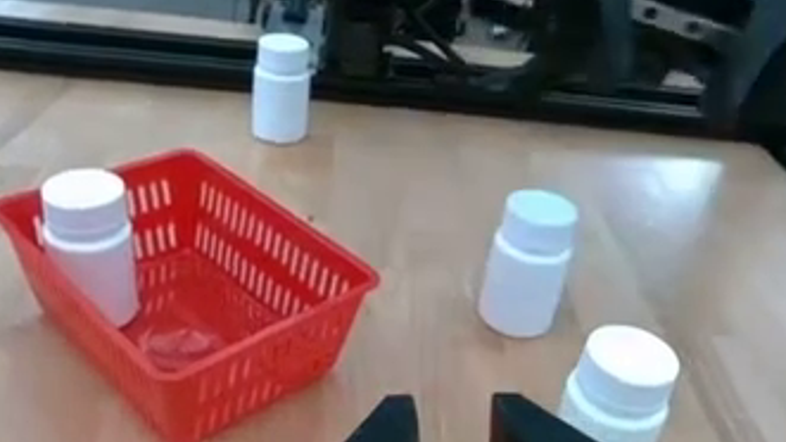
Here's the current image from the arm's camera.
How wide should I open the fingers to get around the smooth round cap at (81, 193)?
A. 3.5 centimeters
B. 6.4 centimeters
A
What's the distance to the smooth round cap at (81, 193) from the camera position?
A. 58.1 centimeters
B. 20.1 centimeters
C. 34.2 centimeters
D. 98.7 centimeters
C
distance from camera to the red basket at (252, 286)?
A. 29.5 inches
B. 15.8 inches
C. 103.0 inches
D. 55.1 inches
B
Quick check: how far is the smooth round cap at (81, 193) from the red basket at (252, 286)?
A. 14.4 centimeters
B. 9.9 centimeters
B
